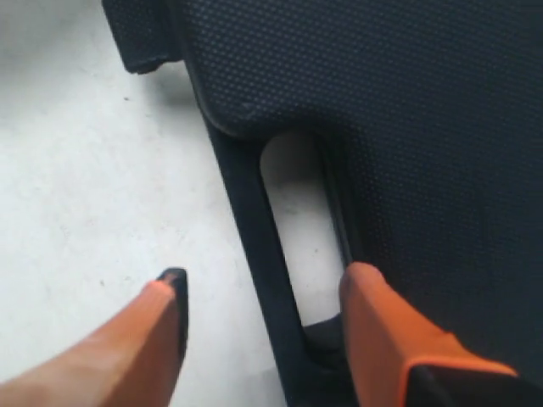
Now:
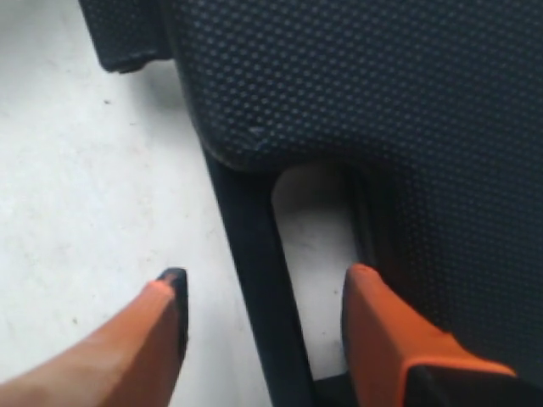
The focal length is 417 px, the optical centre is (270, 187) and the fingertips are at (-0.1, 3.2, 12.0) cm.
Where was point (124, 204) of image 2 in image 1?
[141, 182]
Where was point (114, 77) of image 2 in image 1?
[132, 78]
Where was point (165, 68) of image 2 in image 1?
[175, 69]
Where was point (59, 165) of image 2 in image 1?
[88, 152]
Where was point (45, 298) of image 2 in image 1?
[77, 264]
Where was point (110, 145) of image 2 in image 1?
[129, 134]
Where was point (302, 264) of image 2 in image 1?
[288, 226]
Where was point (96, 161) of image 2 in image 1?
[118, 147]
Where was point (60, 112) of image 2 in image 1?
[89, 109]
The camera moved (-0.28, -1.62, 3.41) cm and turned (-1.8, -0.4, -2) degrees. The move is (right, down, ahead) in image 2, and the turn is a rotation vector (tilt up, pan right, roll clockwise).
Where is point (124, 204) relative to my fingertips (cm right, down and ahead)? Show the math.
In image 1: (141, 182)
Lens distortion: small
Corrected for the turn = (141, 182) rotated by (1.8, 0.4, 2) degrees = (145, 164)
Shift in y = 164 - 204 = -40 px
Pixels from centre = 164 - 187 = -23 px
Depth = (focal length · move down - pixels from centre · move ahead) / shift = (417 · (-1.62) - (-23) · 3.41) / (-40) = (-675.54 - (-78.43)) / (-40) = -597.11 / (-40) = 14.9 cm
Right of the camera = (x - centre x) · depth / focal length = (124 - 270) · 14.9 / 417 = -5.2 cm
Down from the camera = (y - centre y) · depth / focal length = (204 - 187) · 14.9 / 417 = 0.6 cm
Offset = (right, down, depth) - fingertips = (-5.2, 0.6, 14.9) - (-0.1, 3.2, 12.0) = (-5.1, -2.6, 2.9) cm
Between the fingers? no
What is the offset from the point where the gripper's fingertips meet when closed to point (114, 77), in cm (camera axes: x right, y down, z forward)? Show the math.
In image 1: (132, 78)
Lens distortion: small
Corrected for the turn = (132, 78) rotated by (1.8, 0.4, 2) degrees = (138, 59)
Shift in x = 138 - 114 = 24 px
Pixels from centre = 138 - 270 = -132 px
Depth = (focal length · move right - pixels from centre · move ahead) / shift = (417 · (-0.28) - (-132) · 3.41) / 24 = (-116.76 - (-450.12)) / 24 = 333.36 / 24 = 13.9 cm
Right of the camera = (x - centre x) · depth / focal length = (114 - 270) · 13.9 / 417 = -5.2 cm
Down from the camera = (y - centre y) · depth / focal length = (77 - 187) · 13.9 / 417 = -3.7 cm
Offset = (right, down, depth) - fingertips = (-5.2, -3.7, 13.9) - (-0.1, 3.2, 12.0) = (-5.1, -6.9, 1.9) cm
Between the fingers? no
